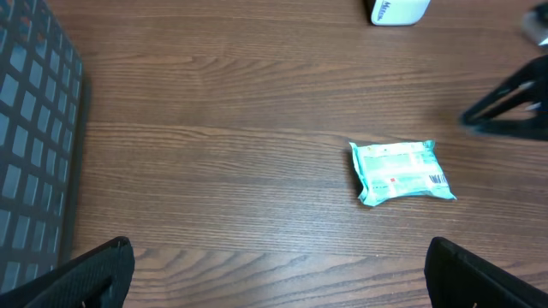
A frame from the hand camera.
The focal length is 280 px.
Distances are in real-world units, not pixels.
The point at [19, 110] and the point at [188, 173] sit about 17 centimeters from each other.
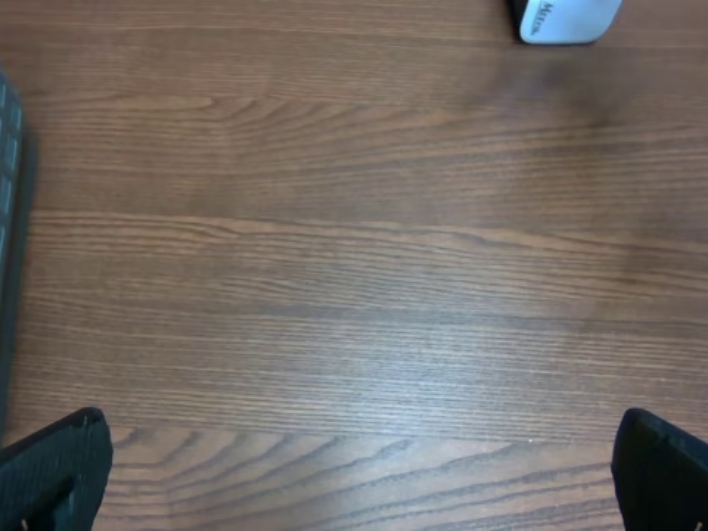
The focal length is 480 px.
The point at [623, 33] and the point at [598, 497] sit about 44 centimeters from each other.
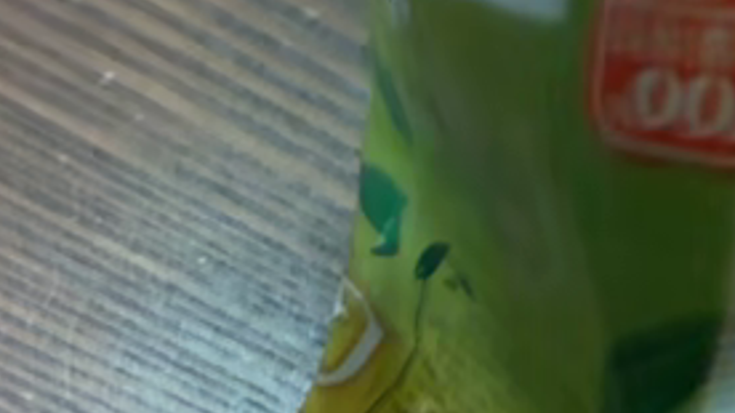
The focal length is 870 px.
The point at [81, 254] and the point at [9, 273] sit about 1 centimeter from each other.
